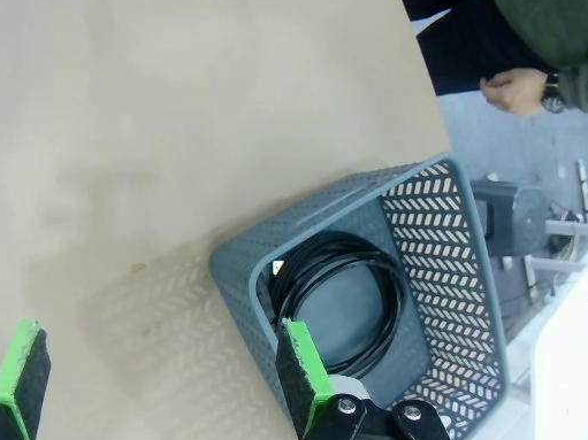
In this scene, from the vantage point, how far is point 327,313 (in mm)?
409

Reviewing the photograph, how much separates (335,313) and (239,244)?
0.139 m

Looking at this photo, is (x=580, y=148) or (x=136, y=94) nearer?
(x=136, y=94)

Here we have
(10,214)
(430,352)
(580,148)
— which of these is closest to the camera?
(10,214)

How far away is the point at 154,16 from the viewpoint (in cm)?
36.5

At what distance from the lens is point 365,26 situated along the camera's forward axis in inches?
14.62

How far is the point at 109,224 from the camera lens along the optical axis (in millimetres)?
362

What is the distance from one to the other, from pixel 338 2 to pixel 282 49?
0.077 metres

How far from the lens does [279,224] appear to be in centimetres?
32.2

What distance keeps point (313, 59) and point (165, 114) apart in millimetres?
146

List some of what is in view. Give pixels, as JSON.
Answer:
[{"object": "coiled cord", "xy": [292, 282]}]

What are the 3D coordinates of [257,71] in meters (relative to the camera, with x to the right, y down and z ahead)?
(-0.033, -0.136, 0.368)

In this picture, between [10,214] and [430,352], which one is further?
[430,352]

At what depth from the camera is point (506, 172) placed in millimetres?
1618

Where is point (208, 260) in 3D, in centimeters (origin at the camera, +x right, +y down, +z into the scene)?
(-7.5, 3.5, 36.3)

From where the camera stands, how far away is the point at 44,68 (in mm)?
338

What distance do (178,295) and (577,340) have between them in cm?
59.7

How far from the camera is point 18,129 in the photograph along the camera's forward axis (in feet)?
1.082
